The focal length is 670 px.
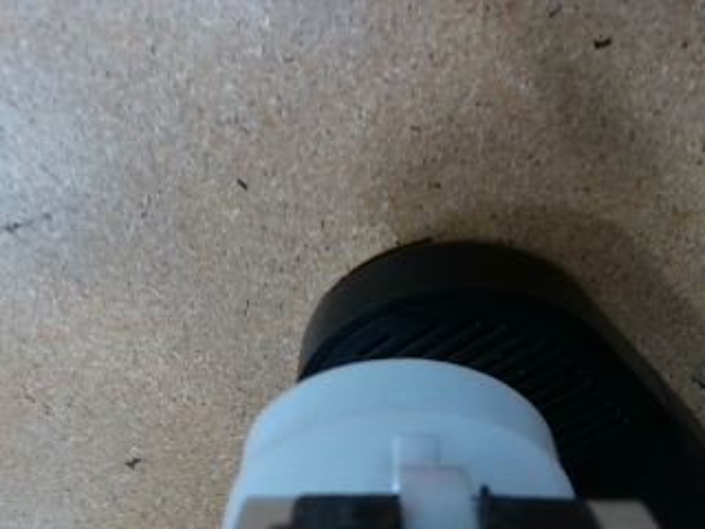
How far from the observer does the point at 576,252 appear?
0.785 ft

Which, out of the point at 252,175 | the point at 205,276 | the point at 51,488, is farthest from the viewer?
the point at 51,488

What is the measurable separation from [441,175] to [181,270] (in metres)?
0.101

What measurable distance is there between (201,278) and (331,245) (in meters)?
0.051

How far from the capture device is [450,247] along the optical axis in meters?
0.231

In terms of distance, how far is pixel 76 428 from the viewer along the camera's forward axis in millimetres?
296

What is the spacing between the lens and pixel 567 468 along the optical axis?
0.258 m

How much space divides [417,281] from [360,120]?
0.180 ft

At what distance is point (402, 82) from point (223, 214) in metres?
0.077

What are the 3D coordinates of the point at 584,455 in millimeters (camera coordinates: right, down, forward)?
(83, 72, 254)

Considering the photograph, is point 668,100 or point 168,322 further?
point 168,322

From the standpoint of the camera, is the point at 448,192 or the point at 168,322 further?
the point at 168,322

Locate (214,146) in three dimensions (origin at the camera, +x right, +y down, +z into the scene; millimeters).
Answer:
(-48, -38, 219)

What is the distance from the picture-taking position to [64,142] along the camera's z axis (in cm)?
22.0

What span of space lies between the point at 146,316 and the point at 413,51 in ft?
0.464

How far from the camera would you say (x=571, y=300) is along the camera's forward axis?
224 mm

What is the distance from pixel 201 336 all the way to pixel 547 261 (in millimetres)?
135

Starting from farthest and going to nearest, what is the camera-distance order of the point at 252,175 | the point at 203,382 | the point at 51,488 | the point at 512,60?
1. the point at 51,488
2. the point at 203,382
3. the point at 252,175
4. the point at 512,60

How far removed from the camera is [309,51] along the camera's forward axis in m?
0.202

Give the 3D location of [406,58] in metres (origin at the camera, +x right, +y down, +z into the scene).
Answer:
(0.013, -0.061, 0.202)

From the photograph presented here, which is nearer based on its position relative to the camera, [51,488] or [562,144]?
[562,144]

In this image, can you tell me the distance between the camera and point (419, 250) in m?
0.234

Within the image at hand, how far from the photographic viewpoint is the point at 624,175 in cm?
22.2
